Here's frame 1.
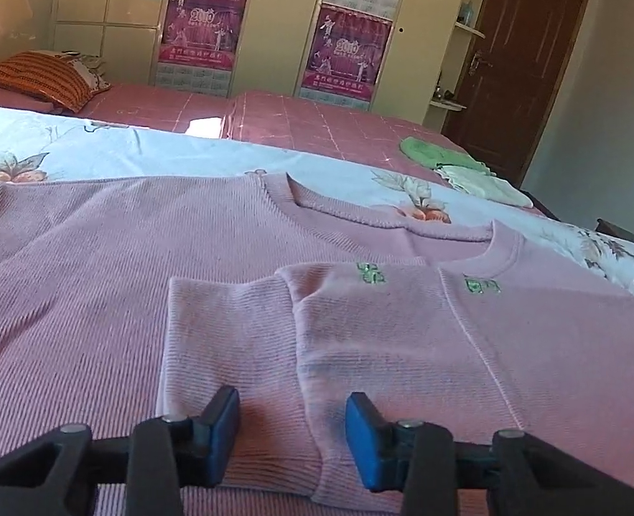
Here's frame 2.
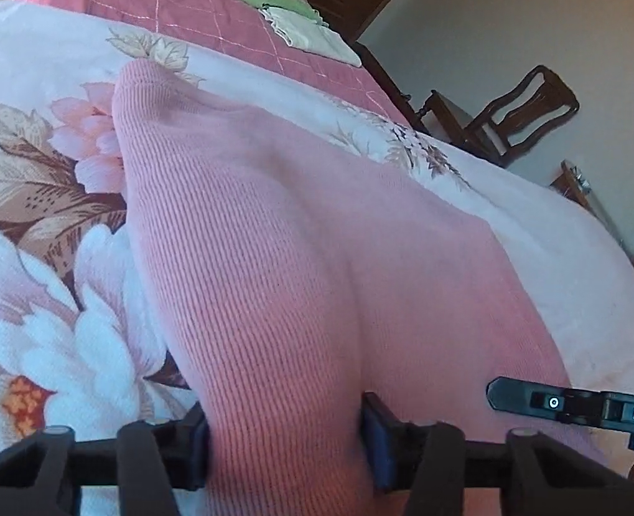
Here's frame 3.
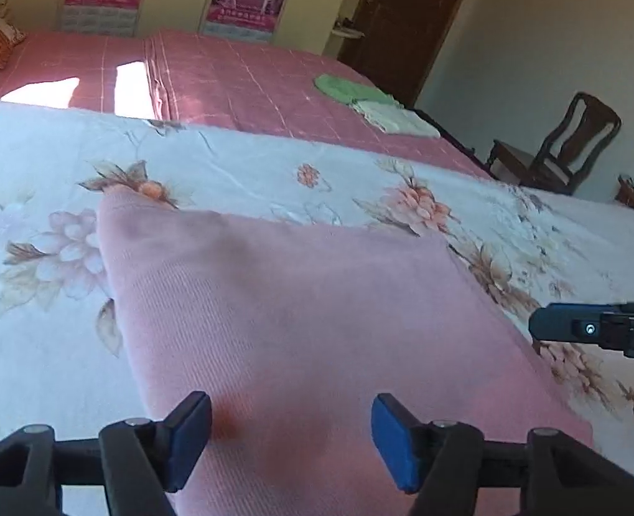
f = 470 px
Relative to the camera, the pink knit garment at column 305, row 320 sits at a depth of 24 cm.
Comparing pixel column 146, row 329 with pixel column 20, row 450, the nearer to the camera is pixel column 20, row 450.
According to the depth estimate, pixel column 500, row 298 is 40 cm from the camera.
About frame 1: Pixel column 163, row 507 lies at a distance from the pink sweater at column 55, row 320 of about 13 cm.
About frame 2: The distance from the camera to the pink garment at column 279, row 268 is 13 cm.
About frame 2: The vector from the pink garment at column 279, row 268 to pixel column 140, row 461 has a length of 7 cm.
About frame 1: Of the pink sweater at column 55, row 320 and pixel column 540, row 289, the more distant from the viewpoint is pixel column 540, row 289.
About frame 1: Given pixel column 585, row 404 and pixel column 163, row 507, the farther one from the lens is pixel column 585, row 404.
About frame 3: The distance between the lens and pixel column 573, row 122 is 249 cm.
